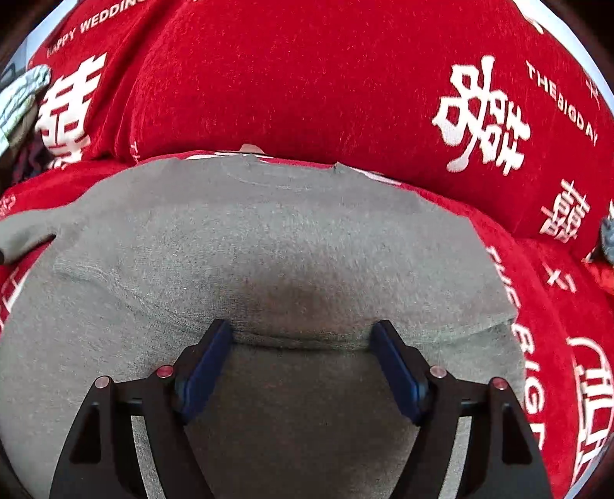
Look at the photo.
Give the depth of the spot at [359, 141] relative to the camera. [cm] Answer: 29.4
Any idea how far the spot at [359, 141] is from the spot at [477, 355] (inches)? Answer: 11.1
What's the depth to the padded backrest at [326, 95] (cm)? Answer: 25.5
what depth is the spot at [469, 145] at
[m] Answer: 0.255
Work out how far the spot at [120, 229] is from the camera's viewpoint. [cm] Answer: 16.1
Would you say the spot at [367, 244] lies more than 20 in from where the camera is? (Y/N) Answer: N.
